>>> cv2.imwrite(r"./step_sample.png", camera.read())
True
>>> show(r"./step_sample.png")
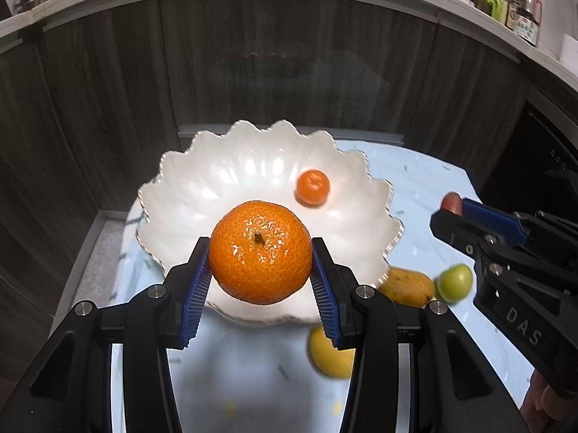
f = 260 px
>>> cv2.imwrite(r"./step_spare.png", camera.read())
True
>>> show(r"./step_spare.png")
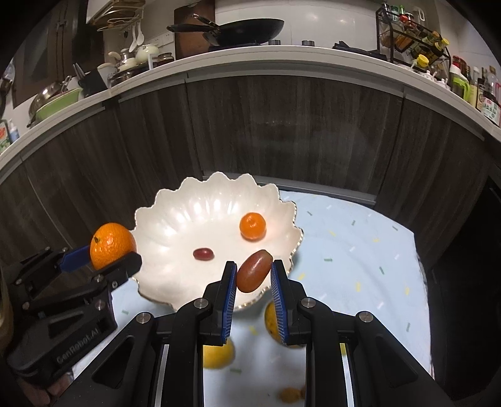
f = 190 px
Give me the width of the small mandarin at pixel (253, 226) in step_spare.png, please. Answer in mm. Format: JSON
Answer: {"result_mm": 45}
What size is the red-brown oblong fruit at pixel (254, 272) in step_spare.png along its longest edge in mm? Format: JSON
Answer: {"result_mm": 30}
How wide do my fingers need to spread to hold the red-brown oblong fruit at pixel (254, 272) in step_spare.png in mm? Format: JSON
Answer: {"result_mm": 16}
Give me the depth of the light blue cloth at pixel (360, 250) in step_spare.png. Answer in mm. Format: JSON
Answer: {"result_mm": 303}
